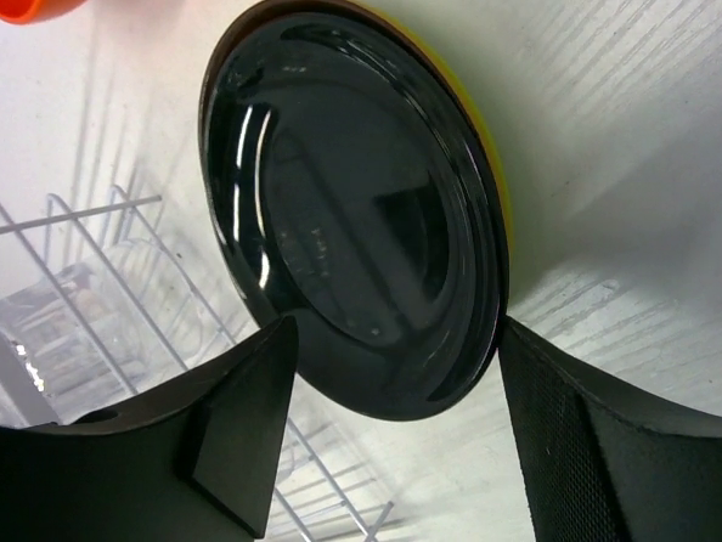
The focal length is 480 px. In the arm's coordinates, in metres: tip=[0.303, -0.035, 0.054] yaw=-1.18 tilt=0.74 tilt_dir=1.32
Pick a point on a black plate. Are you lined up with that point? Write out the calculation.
Black plate: pixel (349, 182)
Where the gripper would land if it went straight down: (435, 284)
Error right in the picture ≈ -0.040 m
Error up in the picture ≈ 0.028 m
Picture right, in the arm's axes = (cos(yaw), sin(yaw)) = (cos(-1.18), sin(-1.18)) = (0.381, -0.925)
Picture up, in the arm's axes = (-sin(yaw), cos(yaw)) = (0.925, 0.381)
Move = error right × picture right + error up × picture up = -0.040 × (0.381, -0.925) + 0.028 × (0.925, 0.381) = (0.011, 0.048) m
New position = tip + move = (0.303, -0.035) + (0.011, 0.048) = (0.314, 0.013) m
Length of the move = √(0.011² + 0.048²) = 0.049 m
Lined up (within 0.02 m)? 0.049 ≥ 0.02, so no
